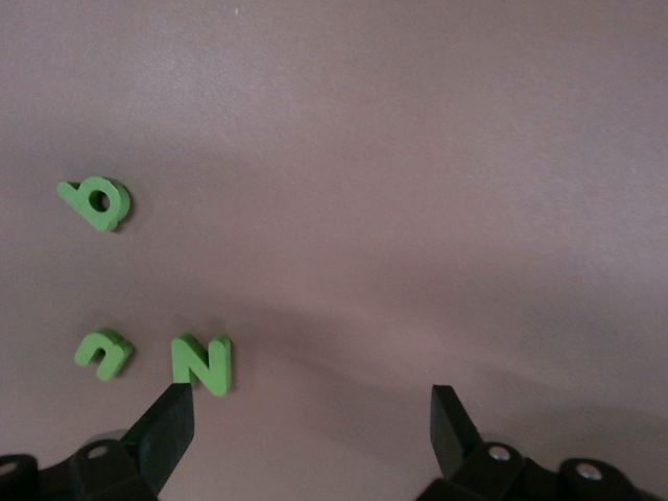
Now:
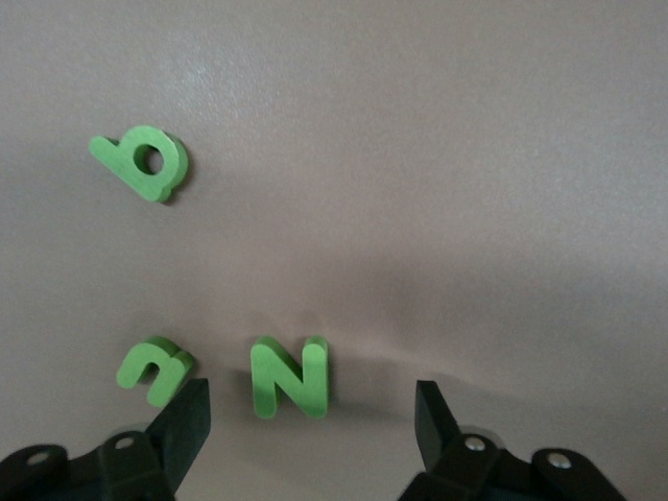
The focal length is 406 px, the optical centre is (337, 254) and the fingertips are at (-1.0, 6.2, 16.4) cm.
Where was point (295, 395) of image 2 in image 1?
[204, 377]
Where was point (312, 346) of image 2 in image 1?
[216, 343]
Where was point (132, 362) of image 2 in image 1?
[85, 347]
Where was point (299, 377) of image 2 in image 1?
[207, 365]
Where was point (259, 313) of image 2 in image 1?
[181, 316]
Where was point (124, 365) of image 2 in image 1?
[80, 349]
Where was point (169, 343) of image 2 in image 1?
[114, 334]
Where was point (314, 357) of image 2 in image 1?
[217, 352]
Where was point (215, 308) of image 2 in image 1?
[149, 310]
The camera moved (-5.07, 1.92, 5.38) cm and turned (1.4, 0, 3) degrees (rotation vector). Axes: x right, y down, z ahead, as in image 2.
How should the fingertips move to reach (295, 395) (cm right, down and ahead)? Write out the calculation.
Same point in image 1: (204, 377)
Lens distortion: small
With the camera's turn undone = (204, 377) rotated by (-1.4, 0, -3) degrees = (210, 395)
Shift in x = 210 - 295 = -85 px
Pixels from centre = 210 - 337 = -127 px
Depth = (focal length * move right - pixels from centre * move ahead) / shift = (406 * (-5.07) - (-127) * 5.38) / (-85) = (-2058.42 - (-683.26)) / (-85) = -1375.16 / (-85) = 16.2 cm
Right of the camera = (x - centre x) * depth / focal length = (295 - 337) * 16.2 / 406 = -1.7 cm
Down from the camera = (y - centre y) * depth / focal length = (395 - 254) * 16.2 / 406 = 5.6 cm
From the fingertips = (right, down, depth) - fingertips = (-1.7, 5.6, 16.2) - (-1.0, 6.2, 16.4) = (-0.7, -0.6, -0.2) cm
Between the fingers? yes
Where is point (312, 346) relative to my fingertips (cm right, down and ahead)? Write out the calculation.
Same point in image 1: (216, 343)
Lens distortion: small
With the camera's turn undone = (216, 343) rotated by (-1.4, 0, -3) degrees = (220, 360)
Shift in x = 220 - 312 = -92 px
Pixels from centre = 220 - 337 = -117 px
Depth = (focal length * move right - pixels from centre * move ahead) / shift = (406 * (-5.07) - (-117) * 5.38) / (-92) = (-2058.42 - (-629.46)) / (-92) = -1428.96 / (-92) = 15.5 cm
Right of the camera = (x - centre x) * depth / focal length = (312 - 337) * 15.5 / 406 = -1.0 cm
Down from the camera = (y - centre y) * depth / focal length = (346 - 254) * 15.5 / 406 = 3.5 cm
From the fingertips = (right, down, depth) - fingertips = (-1.0, 3.5, 15.5) - (-1.0, 6.2, 16.4) = (0.0, -2.7, -0.9) cm
Between the fingers? no
